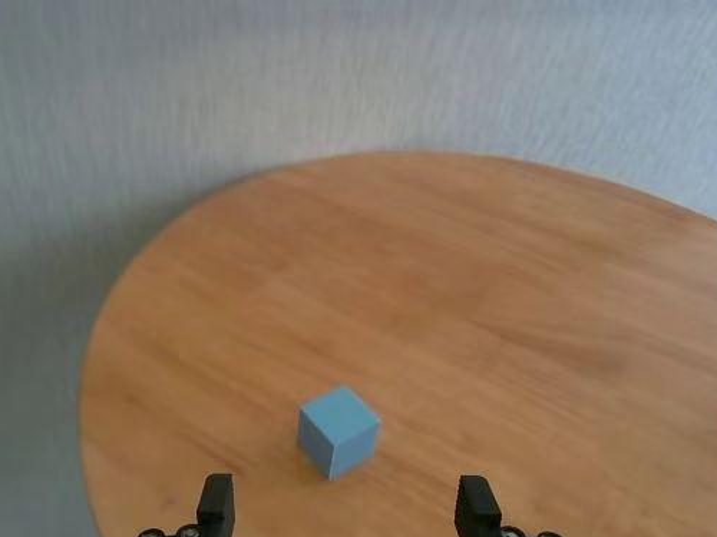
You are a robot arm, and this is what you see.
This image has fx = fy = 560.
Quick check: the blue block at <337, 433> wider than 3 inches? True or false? false
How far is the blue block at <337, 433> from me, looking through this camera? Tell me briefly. The blue block at <337, 433> appears at a camera distance of 11.0 inches.
